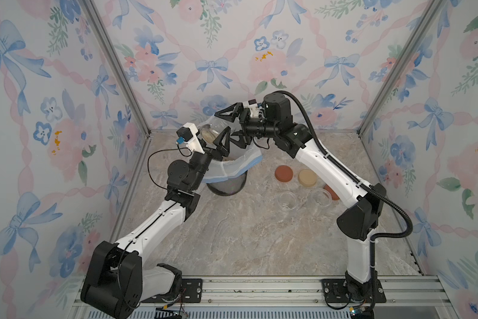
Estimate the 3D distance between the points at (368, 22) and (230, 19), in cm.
51.8
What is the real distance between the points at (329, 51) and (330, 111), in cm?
32.9
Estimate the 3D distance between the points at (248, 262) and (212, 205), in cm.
27.2
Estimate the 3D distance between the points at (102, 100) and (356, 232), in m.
0.983
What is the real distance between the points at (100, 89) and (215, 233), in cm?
72.0
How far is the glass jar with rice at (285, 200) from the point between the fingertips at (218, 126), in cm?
46.6
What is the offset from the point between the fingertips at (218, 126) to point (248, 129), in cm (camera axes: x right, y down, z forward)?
9.2, 1.6, -4.0
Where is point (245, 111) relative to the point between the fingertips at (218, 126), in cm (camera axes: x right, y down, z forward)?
8.4, -3.7, -4.4
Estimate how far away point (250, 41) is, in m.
0.907
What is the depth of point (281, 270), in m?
0.802
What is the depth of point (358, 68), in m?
0.993
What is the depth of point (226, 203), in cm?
96.8
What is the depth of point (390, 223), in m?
0.912
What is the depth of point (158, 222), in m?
0.518
